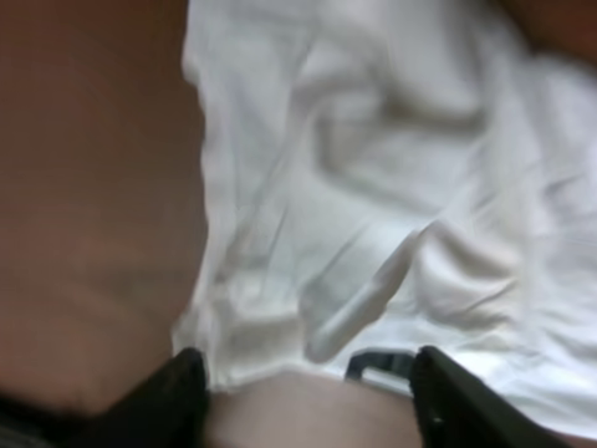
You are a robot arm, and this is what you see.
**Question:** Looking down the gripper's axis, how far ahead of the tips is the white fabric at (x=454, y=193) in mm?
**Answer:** about 115 millimetres

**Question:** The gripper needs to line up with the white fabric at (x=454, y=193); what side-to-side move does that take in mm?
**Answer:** 71 millimetres to the right

